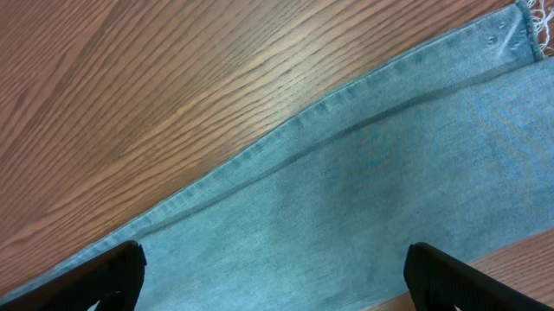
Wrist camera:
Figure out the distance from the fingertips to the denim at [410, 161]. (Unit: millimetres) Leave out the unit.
198

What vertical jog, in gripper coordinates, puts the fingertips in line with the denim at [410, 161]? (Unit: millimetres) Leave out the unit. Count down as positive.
38

